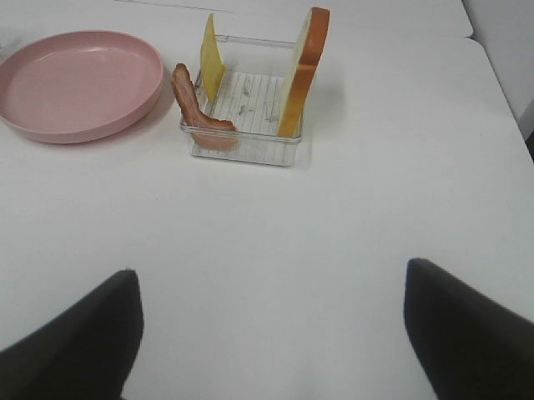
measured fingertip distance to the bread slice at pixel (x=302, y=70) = 345 mm
